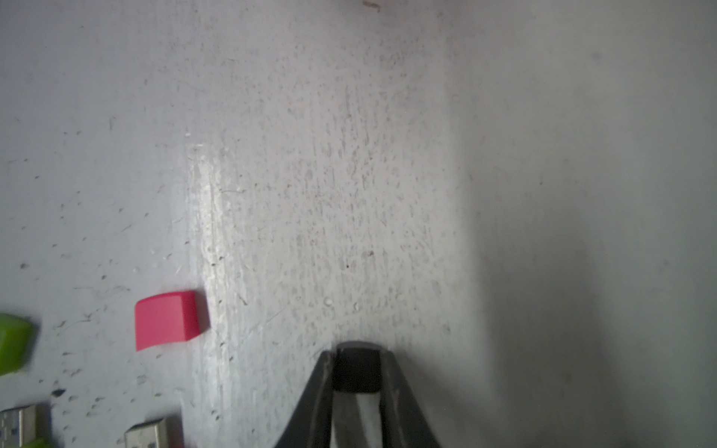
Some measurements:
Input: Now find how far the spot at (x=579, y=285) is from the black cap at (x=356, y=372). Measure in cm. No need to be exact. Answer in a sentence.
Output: The spot at (x=579, y=285) lies at a distance from the black cap at (x=356, y=372) of about 10 cm.
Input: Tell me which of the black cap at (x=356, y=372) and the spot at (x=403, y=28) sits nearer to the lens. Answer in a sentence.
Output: Checking the black cap at (x=356, y=372) against the spot at (x=403, y=28), the one with less depth is the black cap at (x=356, y=372).
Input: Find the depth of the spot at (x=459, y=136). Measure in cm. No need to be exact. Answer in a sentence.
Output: From the lens, the spot at (x=459, y=136) is about 11 cm away.
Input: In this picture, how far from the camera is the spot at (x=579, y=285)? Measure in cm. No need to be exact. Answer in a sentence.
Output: In this image, the depth of the spot at (x=579, y=285) is roughly 10 cm.
